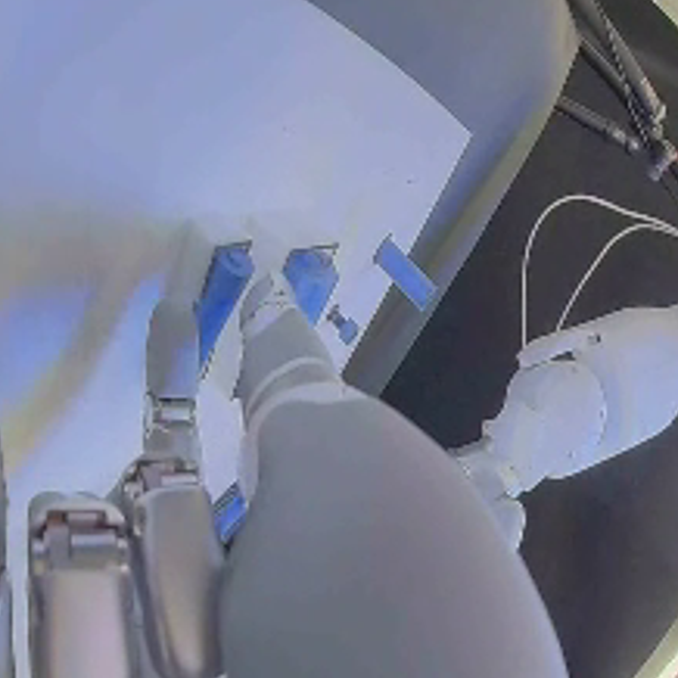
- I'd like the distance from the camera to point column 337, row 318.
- about 272 millimeters
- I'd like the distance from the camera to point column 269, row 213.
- about 165 millimeters
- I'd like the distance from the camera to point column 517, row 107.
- about 441 millimeters
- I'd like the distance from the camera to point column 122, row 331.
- about 128 millimeters
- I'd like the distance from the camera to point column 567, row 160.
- about 672 millimeters
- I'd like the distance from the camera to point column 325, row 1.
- about 128 millimeters
